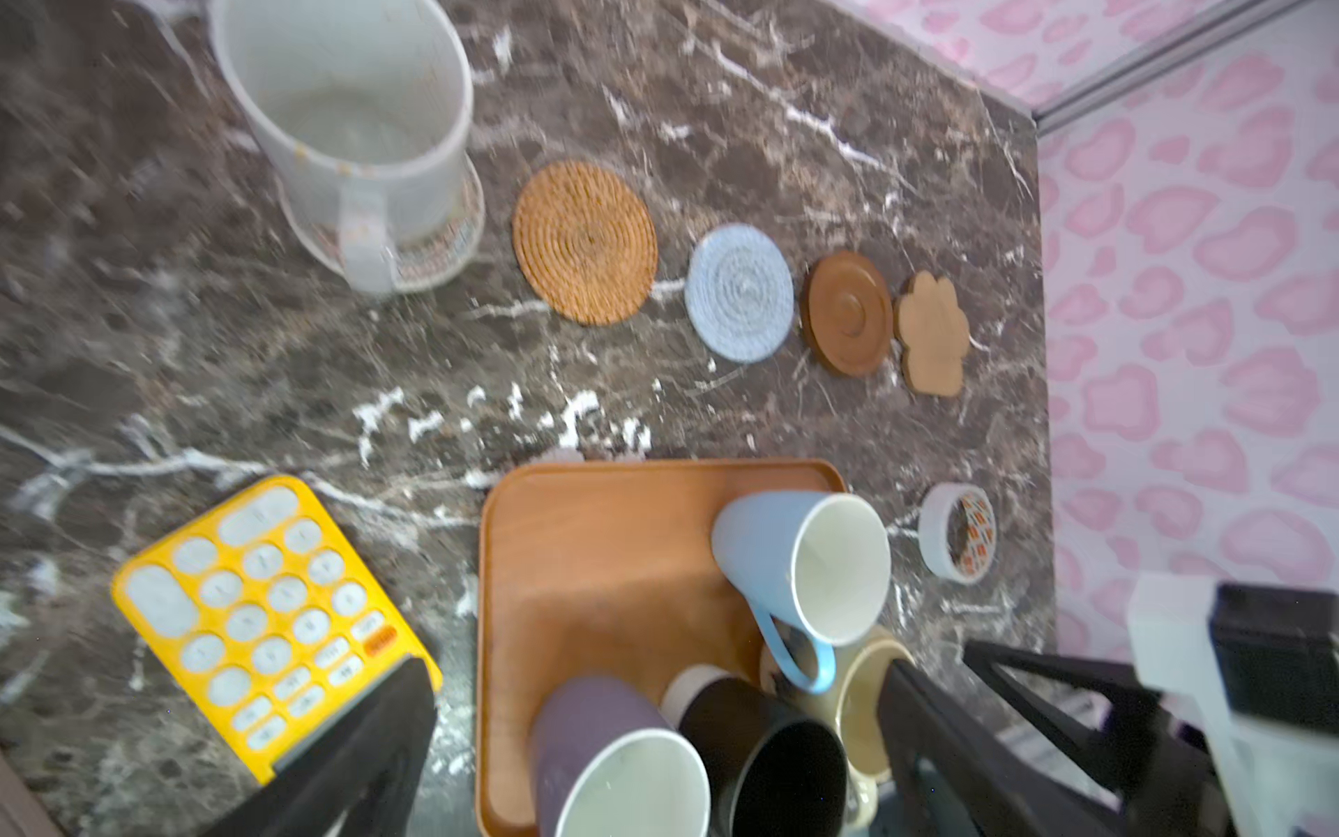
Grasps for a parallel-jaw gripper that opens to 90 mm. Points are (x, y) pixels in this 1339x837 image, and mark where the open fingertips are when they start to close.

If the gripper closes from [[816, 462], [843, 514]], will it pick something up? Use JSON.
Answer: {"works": false, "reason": "finger_hits_object"}

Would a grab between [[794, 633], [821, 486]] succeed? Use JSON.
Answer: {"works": true}

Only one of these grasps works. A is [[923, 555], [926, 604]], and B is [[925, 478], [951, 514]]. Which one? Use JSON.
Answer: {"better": "B", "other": "finger_hits_object"}

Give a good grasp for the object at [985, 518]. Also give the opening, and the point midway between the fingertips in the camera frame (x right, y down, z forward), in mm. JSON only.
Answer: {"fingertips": [[957, 546], [960, 592]], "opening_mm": 45, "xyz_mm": [323, 149, 492]}

